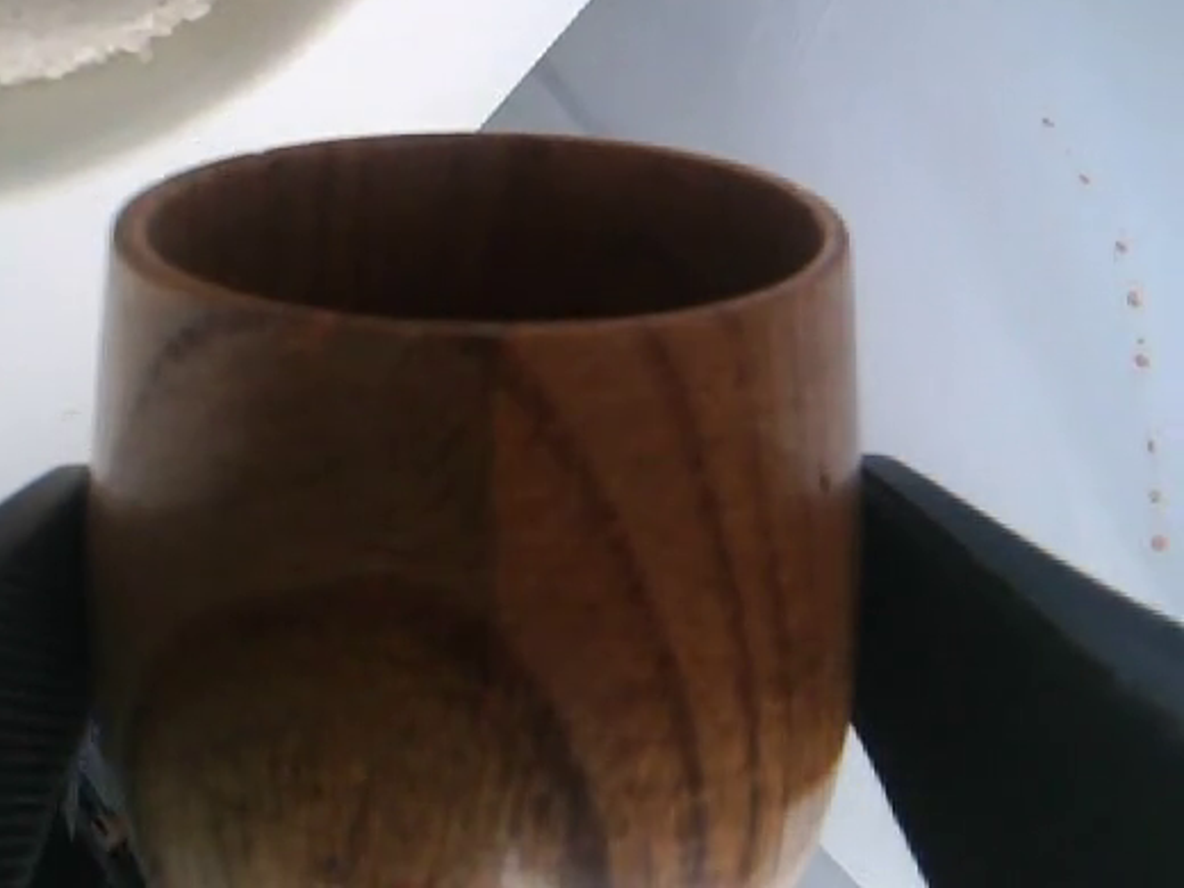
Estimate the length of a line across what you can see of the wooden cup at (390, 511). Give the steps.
True span ≈ 6.6 cm
Edge pixels: (94, 511), (854, 511)
Span in pixels = 854 - 94 = 760 px
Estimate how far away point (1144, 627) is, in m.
0.080
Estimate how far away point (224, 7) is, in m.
0.179
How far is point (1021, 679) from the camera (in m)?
0.084
